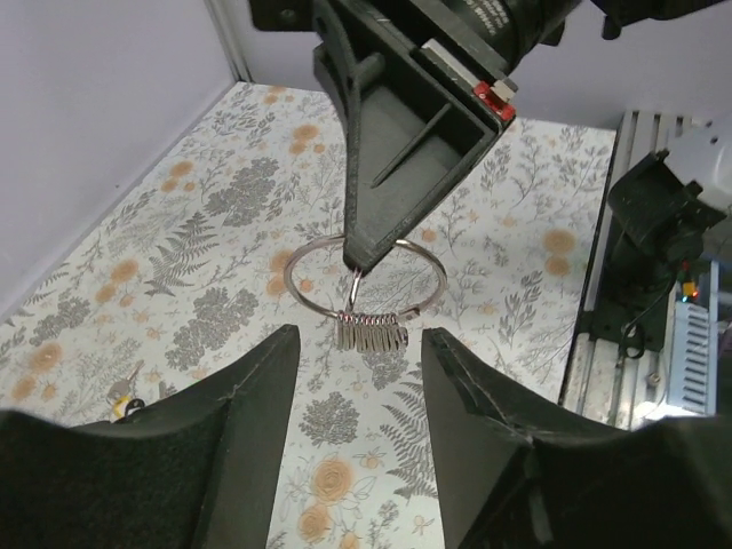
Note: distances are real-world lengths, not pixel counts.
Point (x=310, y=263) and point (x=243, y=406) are 20.2 inches apart.
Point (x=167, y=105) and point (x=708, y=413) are 35.4 inches apart.
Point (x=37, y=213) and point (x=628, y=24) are 29.2 inches apart.
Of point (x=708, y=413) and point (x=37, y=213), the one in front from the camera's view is point (x=708, y=413).
